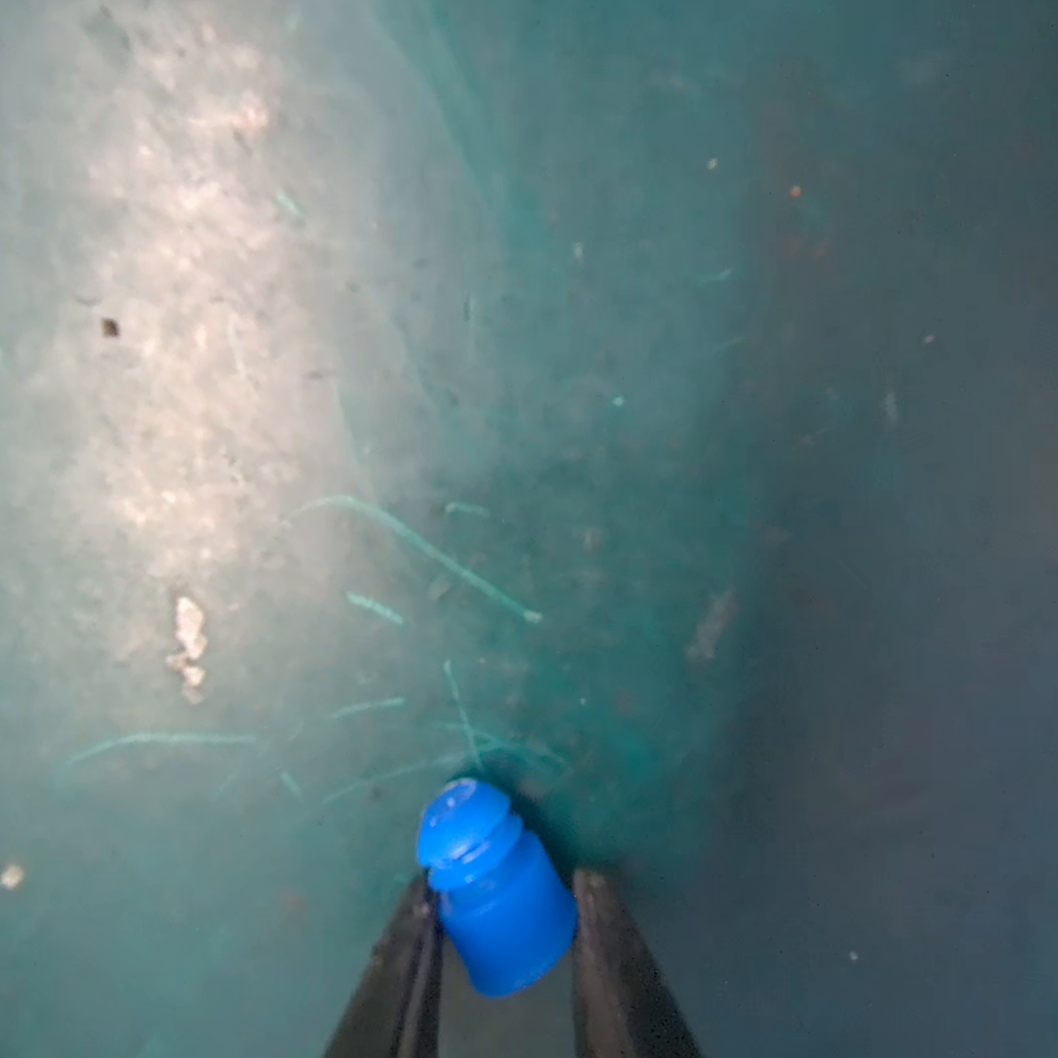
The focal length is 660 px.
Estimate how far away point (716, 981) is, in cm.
10.0
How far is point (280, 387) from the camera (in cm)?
8.8
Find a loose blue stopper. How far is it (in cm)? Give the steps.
Position in the image: (498, 912)
Edge pixels: (437, 913), (547, 854)
Size in pixels = √((547 - 437)² + (913 - 854)²) = 125 px
Real size ≈ 1.6 cm
Distance from the camera = focal length × real size / size in pixels = 660 × 1.6 / 125 = 8.4 cm
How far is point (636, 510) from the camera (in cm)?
9.1
